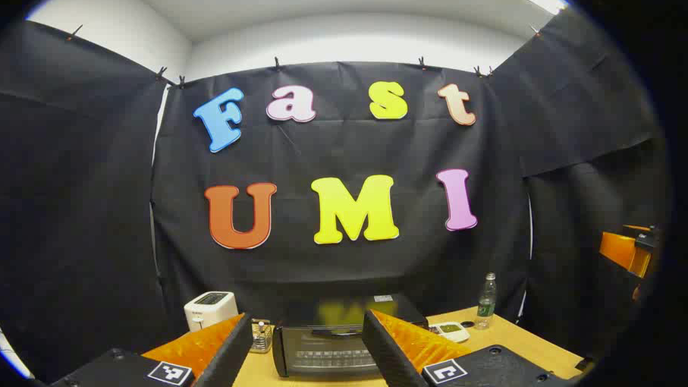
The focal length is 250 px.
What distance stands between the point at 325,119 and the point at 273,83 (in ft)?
1.185

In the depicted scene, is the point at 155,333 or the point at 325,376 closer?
the point at 325,376

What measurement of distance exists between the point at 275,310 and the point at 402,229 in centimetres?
65.4

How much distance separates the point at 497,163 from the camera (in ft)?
3.317

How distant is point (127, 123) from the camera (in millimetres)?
717

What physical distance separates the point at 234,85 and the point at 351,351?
1341 mm

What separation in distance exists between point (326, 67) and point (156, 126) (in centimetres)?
93.0

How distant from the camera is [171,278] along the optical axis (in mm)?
829

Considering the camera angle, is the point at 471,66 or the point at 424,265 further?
the point at 471,66

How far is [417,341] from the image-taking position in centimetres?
9.3

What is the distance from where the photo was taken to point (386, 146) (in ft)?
3.485

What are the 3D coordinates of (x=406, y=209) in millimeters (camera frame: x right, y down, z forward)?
(268, 75, 1001)

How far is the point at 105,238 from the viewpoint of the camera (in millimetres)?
566

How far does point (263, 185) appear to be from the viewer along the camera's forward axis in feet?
3.171

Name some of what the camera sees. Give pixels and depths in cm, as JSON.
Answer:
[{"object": "electric oven", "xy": [332, 349], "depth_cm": 42.3}, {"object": "plastic bottle", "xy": [486, 302], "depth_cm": 58.0}, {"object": "white toaster", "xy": [211, 309], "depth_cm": 55.0}]

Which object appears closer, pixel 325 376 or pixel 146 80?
pixel 325 376

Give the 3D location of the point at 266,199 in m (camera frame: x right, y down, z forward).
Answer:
(-0.316, 0.024, 0.956)

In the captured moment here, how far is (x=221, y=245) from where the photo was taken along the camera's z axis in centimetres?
89.8
